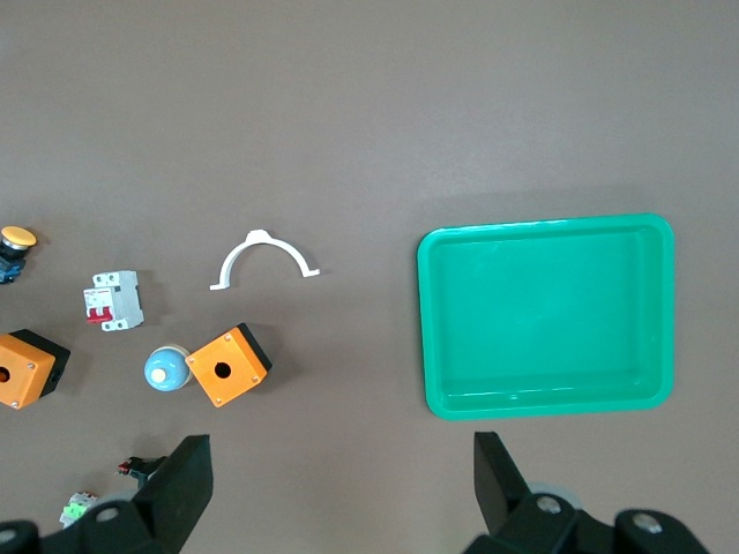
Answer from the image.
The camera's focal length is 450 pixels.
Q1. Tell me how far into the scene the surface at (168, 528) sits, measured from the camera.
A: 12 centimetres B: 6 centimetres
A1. A: 12 centimetres

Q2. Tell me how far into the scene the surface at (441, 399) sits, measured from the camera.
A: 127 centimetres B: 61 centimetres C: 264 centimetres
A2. B: 61 centimetres

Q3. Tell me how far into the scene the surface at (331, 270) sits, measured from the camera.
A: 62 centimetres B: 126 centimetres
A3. A: 62 centimetres

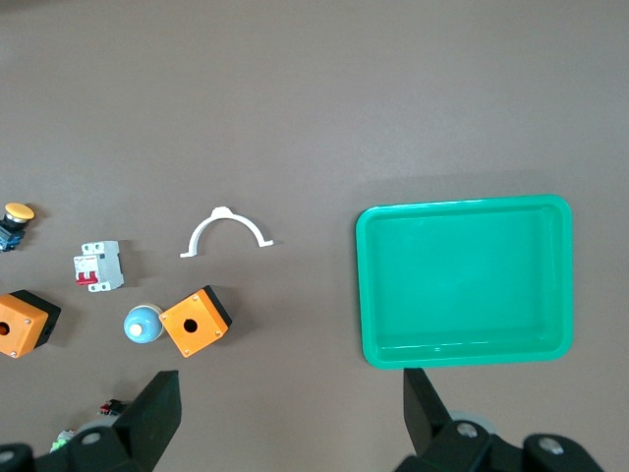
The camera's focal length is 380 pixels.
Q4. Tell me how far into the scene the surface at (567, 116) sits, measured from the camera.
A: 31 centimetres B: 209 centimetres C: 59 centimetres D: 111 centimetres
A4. C: 59 centimetres

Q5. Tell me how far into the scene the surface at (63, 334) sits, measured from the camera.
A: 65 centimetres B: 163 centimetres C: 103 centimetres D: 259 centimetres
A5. A: 65 centimetres

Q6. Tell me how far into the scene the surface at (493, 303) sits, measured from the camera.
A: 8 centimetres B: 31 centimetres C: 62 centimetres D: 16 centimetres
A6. C: 62 centimetres

